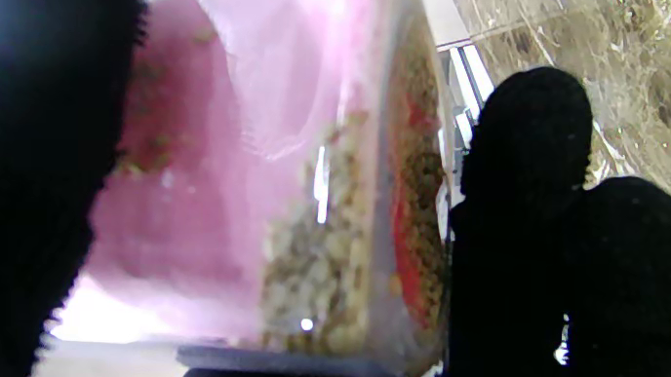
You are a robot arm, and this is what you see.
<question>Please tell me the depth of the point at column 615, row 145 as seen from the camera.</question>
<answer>365 mm</answer>
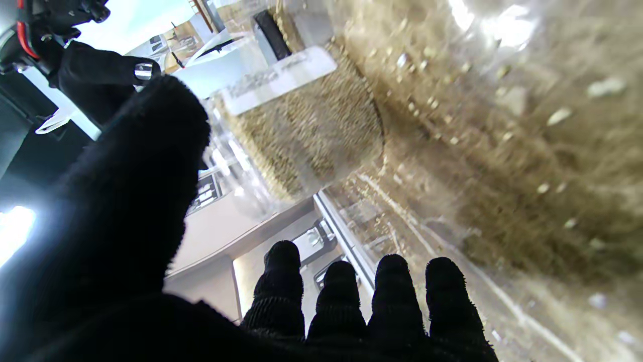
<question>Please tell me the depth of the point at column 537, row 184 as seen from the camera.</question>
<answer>80 mm</answer>
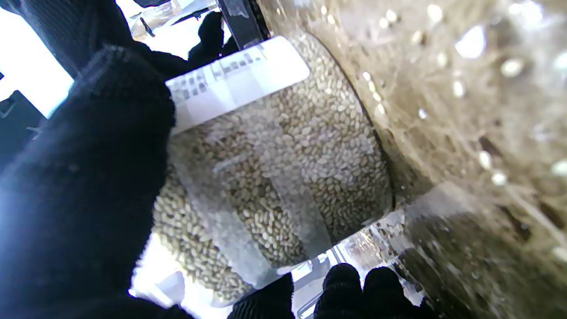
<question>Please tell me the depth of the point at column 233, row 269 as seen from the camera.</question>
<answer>90 mm</answer>
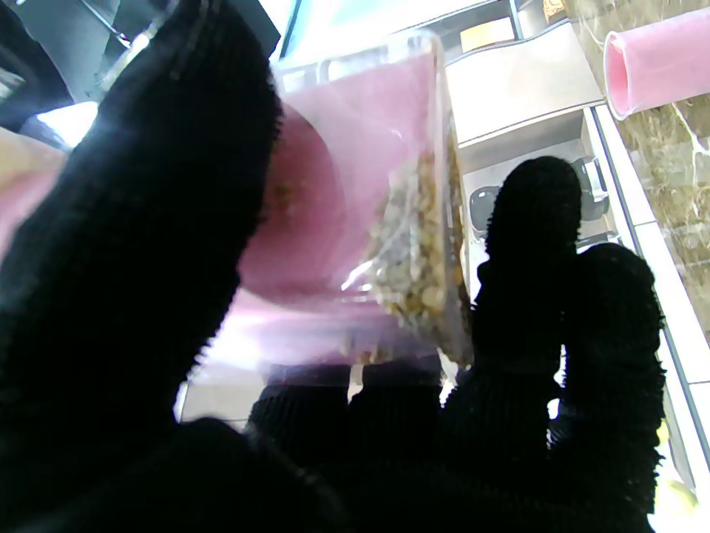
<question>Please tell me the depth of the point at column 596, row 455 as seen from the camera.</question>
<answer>88 mm</answer>
